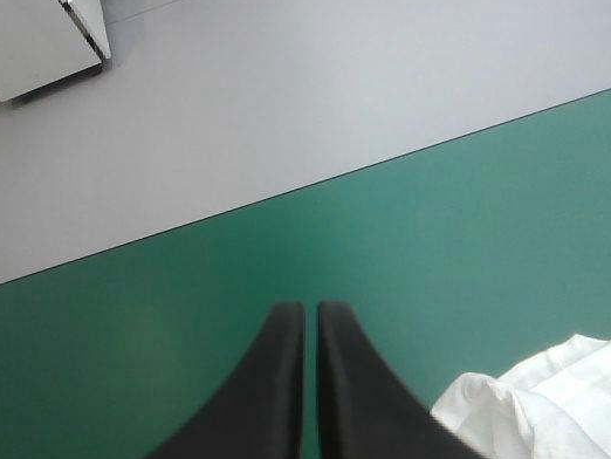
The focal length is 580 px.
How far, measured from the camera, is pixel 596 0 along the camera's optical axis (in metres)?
1.67

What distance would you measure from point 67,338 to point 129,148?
1378 mm

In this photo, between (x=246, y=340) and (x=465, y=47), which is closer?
(x=246, y=340)

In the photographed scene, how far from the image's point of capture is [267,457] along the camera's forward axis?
0.07 metres

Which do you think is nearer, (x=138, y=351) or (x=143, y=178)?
(x=138, y=351)

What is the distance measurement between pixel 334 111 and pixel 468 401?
135.5cm

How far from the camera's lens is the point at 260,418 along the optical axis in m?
0.08

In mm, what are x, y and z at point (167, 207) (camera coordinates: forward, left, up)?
(1690, 401, 64)

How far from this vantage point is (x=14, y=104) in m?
2.12

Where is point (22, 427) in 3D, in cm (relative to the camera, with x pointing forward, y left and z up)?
(53.8, 25.3, -17.7)

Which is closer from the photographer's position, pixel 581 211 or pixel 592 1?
pixel 581 211

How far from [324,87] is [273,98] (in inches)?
6.61

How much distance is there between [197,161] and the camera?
1756 millimetres

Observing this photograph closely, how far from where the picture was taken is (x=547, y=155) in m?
0.55

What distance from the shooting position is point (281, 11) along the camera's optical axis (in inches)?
79.14

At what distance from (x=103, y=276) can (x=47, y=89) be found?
69.85 inches

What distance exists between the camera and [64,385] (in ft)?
1.80
